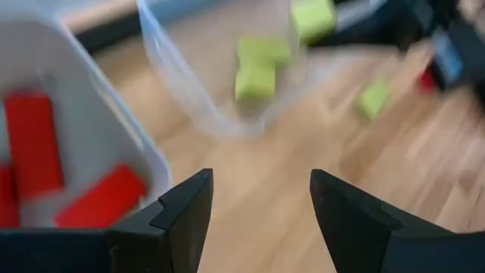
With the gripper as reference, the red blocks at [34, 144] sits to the left.
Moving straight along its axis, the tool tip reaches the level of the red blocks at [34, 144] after 7 cm.
